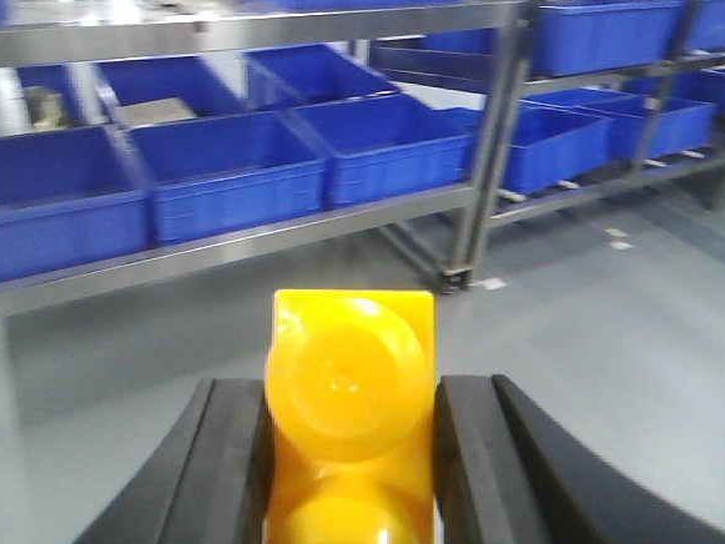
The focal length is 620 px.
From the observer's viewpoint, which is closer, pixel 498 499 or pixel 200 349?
pixel 498 499

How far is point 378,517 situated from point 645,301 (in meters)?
2.134

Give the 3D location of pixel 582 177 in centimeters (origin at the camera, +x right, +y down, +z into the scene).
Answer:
(75.4, -32.5, 214.3)

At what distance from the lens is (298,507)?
0.102 metres

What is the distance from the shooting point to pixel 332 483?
10.4cm

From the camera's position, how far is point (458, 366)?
66.98 inches

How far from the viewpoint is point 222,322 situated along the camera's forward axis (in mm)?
1737

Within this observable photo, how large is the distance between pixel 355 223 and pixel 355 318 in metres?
1.470

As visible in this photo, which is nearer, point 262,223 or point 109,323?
point 262,223

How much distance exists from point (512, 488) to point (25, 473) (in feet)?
4.841

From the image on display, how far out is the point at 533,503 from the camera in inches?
3.36

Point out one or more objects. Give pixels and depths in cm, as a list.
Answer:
- small yellow plastic toy brick [351,333]: 10.7 cm

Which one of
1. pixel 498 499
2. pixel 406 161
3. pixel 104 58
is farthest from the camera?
pixel 406 161

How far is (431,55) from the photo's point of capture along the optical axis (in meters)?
1.853

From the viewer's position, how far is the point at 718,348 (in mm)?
1856

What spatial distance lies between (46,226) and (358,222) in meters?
0.715

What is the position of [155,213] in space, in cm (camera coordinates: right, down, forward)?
(-44.0, -12.3, 130.7)

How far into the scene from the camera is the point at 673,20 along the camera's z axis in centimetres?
179.3
